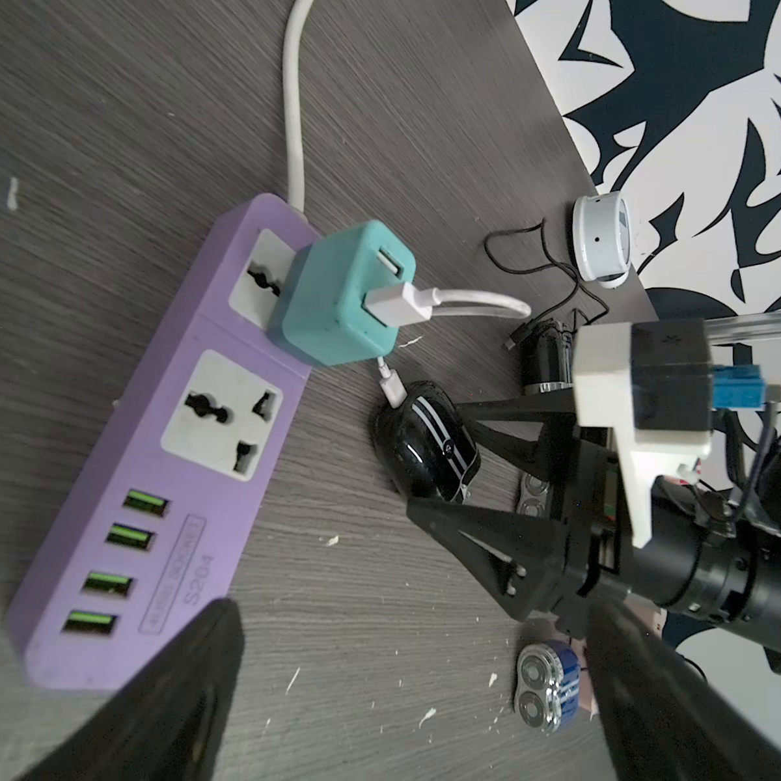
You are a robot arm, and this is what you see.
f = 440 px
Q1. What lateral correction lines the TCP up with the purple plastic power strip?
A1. Looks like 7.0cm to the left.

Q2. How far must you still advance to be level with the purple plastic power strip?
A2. Around 3.2cm forward.

